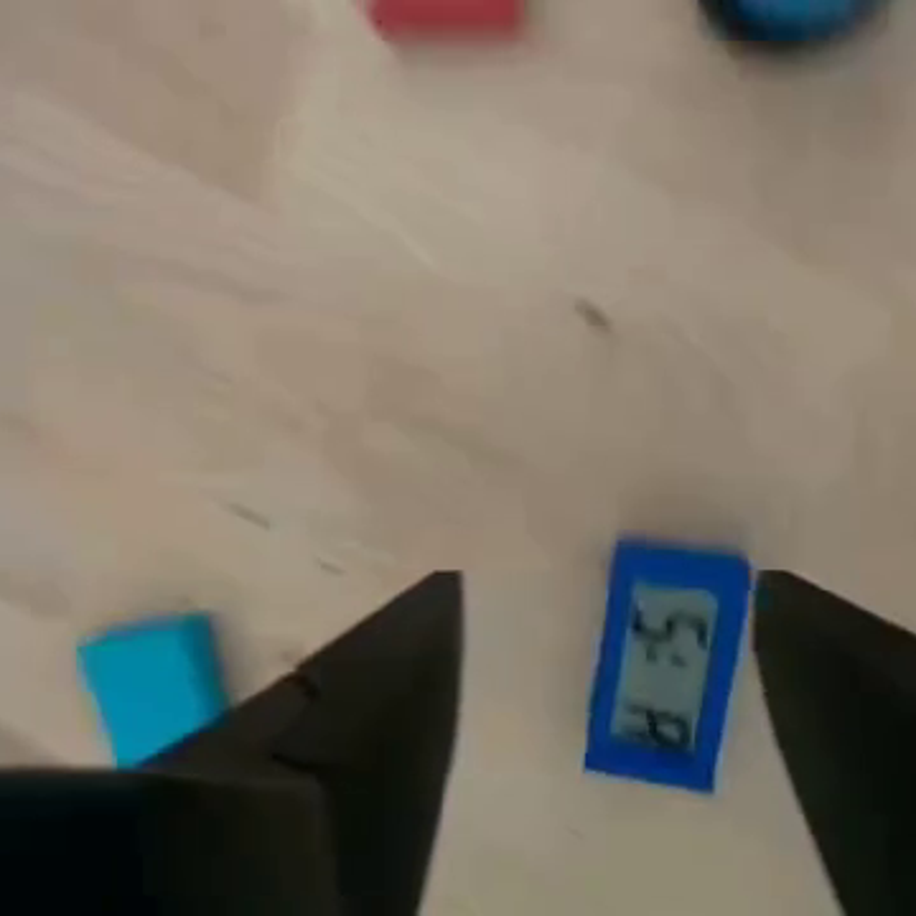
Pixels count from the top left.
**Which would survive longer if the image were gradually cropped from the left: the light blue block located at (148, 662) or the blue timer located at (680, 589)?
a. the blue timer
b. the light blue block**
a

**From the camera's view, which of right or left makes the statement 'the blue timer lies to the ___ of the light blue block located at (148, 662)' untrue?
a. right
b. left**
b

